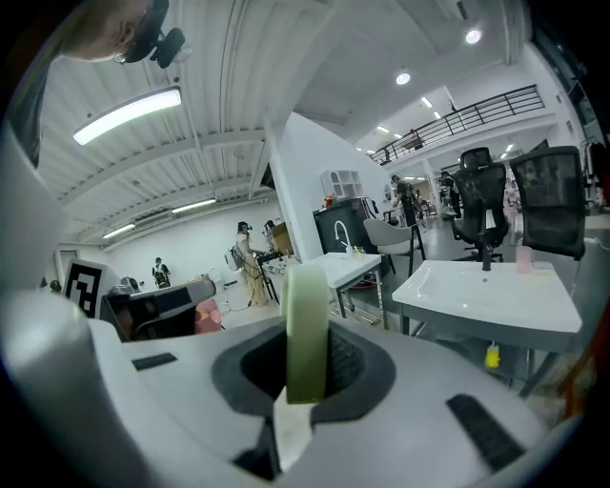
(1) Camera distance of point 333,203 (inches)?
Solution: 61 inches
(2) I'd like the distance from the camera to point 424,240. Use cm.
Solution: 252 centimeters
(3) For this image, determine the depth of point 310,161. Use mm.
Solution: 2860 millimeters
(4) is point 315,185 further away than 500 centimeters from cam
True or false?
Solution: false
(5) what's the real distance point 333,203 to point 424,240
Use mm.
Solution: 2374 millimeters
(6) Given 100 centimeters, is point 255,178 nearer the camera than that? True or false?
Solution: false
